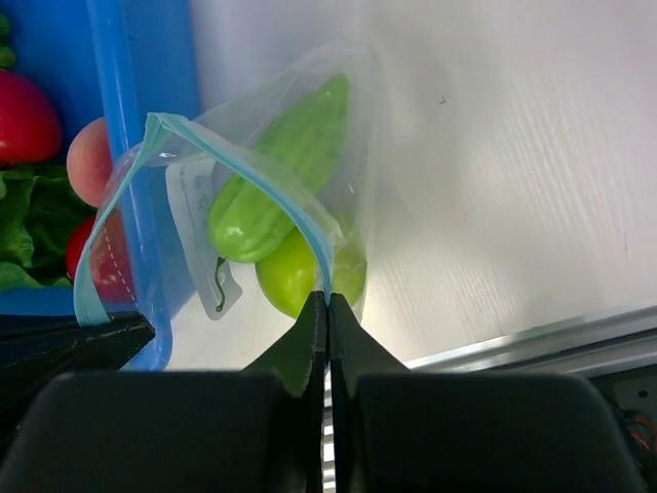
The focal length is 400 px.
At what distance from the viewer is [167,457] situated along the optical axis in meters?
0.030

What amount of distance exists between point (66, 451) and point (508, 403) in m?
0.035

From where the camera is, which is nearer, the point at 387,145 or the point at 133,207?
the point at 133,207

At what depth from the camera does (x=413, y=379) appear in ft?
0.112

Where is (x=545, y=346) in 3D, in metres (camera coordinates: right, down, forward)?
(0.169, 0.076, 0.317)

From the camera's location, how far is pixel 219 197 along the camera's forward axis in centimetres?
22.1

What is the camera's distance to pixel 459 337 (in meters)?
0.328

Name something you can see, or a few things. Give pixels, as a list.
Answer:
- green pepper (277, 176)
- zipper (258, 169)

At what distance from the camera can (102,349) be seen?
187 millimetres

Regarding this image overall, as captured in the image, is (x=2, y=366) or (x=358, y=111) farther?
(x=358, y=111)

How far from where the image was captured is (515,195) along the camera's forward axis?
28.7cm

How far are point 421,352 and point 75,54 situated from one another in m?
0.386

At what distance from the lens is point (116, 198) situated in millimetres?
201

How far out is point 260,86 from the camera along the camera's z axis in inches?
11.96

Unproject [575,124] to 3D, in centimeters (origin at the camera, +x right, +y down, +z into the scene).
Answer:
(16.3, -8.4, 26.6)

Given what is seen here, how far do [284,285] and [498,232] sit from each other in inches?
6.57

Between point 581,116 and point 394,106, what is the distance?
0.124 meters

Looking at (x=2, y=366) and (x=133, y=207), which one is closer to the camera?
(x=2, y=366)
